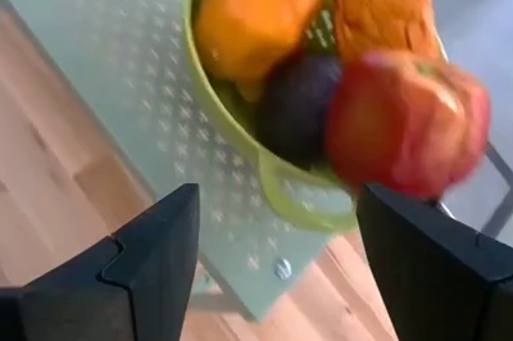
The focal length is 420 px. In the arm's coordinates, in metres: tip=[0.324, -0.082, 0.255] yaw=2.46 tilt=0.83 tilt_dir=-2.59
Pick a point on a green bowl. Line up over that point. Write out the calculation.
Green bowl: at (269, 172)
Spot straight below the gripper: (148, 269)
Gap right in the picture ≈ 0.017 m
Gap up in the picture ≈ 0.022 m
Picture right, in the arm's axes = (cos(yaw), sin(yaw)) = (cos(2.46), sin(2.46)) = (-0.777, 0.630)
Picture up, in the arm's axes = (-sin(yaw), cos(yaw)) = (-0.630, -0.777)
Move = gap right × picture right + gap up × picture up = 0.017 × (-0.777, 0.630) + 0.022 × (-0.630, -0.777) = (-0.027, -0.006) m
Goal = tip + move = (0.324, -0.082) + (-0.027, -0.006) = (0.297, -0.088) m
Length of the move = √((-0.027)² + (-0.006)²) = 0.028 m
Lined up before moving (within 0.02 m)? 0.028 ≥ 0.02, so no
